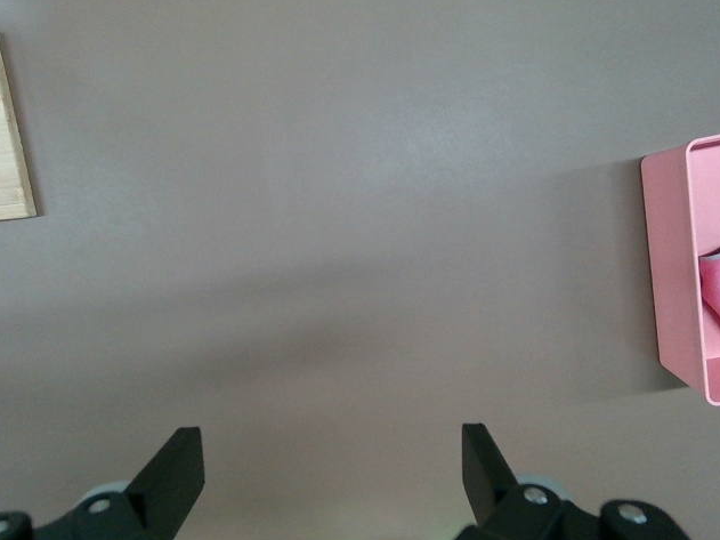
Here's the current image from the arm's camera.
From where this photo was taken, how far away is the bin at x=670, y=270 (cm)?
55.7 cm, roughly.
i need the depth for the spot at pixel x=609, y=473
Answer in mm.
Around 645 mm.
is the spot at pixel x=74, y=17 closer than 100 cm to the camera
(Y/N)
Y
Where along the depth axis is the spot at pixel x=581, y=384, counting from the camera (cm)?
It's 62.7 cm away.
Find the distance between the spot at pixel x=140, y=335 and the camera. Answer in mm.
Around 631 mm.
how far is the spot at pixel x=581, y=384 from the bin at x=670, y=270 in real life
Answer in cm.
Around 19.5 cm.
